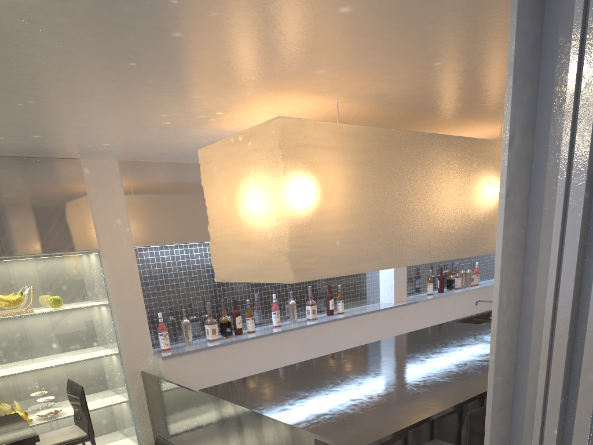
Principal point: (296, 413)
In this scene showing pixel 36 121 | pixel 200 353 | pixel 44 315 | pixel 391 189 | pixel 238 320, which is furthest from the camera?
pixel 238 320

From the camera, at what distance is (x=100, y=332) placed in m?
2.03

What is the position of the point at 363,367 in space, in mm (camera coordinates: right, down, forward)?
(266, -188, 1897)

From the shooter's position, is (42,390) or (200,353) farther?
(200,353)

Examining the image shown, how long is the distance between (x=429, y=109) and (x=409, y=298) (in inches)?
74.2

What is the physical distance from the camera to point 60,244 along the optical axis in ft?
6.12

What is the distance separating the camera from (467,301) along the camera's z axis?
11.8 ft

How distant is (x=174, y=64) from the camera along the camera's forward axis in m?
0.99

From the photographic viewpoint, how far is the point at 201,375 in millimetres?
2302

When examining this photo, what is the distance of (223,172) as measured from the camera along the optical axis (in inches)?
57.9

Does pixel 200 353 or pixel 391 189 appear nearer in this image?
pixel 391 189

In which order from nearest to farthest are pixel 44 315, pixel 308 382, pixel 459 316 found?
pixel 308 382 < pixel 44 315 < pixel 459 316

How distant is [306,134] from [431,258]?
668 millimetres

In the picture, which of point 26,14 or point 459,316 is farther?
point 459,316

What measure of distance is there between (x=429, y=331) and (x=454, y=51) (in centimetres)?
150

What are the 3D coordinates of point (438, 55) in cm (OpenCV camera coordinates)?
(32, -80, 107)

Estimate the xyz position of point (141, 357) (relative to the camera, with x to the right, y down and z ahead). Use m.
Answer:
(-0.71, -0.26, 2.18)

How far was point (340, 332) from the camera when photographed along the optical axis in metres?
2.83

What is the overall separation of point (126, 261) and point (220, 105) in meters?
0.92

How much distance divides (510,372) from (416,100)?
3.51ft

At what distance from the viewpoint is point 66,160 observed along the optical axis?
5.96ft

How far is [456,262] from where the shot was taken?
375 cm

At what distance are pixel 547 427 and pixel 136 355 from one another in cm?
185
